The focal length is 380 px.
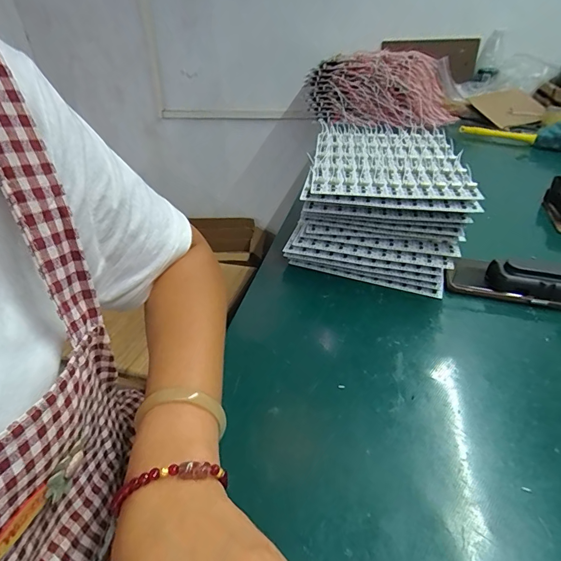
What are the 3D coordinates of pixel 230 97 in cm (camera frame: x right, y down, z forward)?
(-19.5, -70.7, 147.2)

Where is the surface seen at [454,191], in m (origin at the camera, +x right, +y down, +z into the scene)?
(0.206, -0.106, 0.451)

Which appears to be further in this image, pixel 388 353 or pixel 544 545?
pixel 388 353

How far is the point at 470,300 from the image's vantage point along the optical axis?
0.46 m

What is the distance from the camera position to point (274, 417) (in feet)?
1.06

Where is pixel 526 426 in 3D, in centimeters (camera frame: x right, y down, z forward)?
(20.5, 12.2, 31.8)

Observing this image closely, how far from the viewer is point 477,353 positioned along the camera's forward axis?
385 millimetres

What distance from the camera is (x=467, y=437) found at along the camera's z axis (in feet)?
1.02

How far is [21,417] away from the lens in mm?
179

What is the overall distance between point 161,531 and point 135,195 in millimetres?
227

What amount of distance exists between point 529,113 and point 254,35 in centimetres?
95.2

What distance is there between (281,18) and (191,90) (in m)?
0.41

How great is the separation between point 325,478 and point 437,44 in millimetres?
1188

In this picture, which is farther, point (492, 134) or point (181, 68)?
point (181, 68)

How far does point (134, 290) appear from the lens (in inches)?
12.64

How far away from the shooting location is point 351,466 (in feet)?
0.95

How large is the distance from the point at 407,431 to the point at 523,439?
0.303 ft

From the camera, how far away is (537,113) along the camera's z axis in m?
1.08

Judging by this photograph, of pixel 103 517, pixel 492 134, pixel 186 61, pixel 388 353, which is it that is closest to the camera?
pixel 103 517

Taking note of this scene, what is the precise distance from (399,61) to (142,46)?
0.90 meters

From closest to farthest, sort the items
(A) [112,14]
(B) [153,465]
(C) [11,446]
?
(C) [11,446]
(B) [153,465]
(A) [112,14]

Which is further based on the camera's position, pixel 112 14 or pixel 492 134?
pixel 112 14

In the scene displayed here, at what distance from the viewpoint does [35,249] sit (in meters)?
0.20
